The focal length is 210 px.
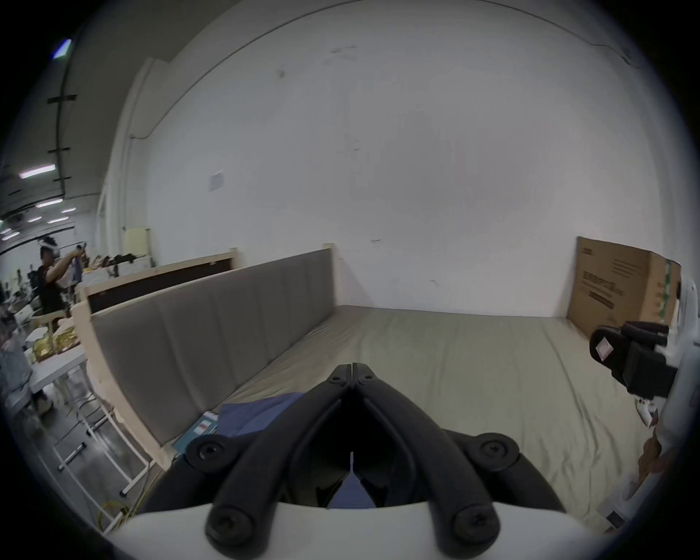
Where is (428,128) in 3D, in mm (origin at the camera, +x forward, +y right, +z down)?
(875, 422, -829)

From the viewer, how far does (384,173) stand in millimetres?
1027

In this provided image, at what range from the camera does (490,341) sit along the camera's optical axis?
73.4 cm

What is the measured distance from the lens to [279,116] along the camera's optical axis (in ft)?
3.685

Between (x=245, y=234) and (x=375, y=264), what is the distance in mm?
1020

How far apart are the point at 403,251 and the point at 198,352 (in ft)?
3.360

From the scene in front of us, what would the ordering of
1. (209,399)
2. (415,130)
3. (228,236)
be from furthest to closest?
(228,236) → (415,130) → (209,399)

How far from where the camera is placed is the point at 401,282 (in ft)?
3.764

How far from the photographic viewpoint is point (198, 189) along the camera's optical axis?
155.1 centimetres

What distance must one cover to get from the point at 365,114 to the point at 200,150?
1.702m

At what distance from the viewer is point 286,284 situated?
784 mm

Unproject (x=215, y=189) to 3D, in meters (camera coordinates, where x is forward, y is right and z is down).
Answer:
(1.466, -1.192, -0.813)

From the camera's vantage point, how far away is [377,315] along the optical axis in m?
1.102

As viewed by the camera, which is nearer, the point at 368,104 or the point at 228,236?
the point at 368,104

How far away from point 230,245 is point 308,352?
127.5 cm

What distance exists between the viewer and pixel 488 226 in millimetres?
909

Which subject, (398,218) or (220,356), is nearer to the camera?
(220,356)

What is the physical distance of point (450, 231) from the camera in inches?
38.97

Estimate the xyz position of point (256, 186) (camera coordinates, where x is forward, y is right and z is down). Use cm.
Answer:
(131.6, -68.5, -69.4)

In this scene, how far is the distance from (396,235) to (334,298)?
0.510 m

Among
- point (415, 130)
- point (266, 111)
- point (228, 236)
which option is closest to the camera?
point (415, 130)

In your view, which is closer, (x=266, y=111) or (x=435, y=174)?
(x=435, y=174)

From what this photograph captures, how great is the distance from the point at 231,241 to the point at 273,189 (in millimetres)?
594
